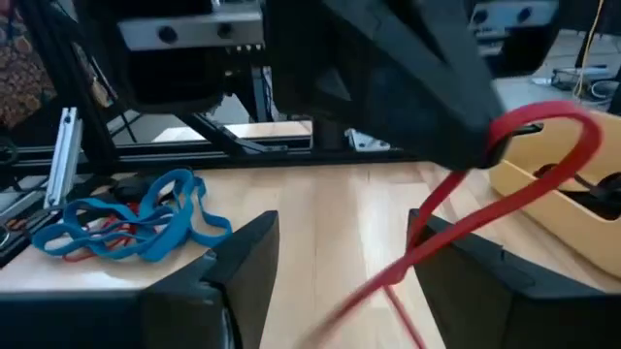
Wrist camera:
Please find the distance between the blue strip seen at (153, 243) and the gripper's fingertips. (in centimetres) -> 26.3
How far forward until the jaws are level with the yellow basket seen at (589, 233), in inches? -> 5.3
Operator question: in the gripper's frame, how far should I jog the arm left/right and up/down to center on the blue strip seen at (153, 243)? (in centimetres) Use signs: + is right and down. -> -16.4, +11.7
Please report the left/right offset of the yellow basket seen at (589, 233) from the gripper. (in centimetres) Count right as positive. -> +22.5
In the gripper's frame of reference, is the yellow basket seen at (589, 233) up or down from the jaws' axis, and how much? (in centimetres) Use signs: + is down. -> +8.4
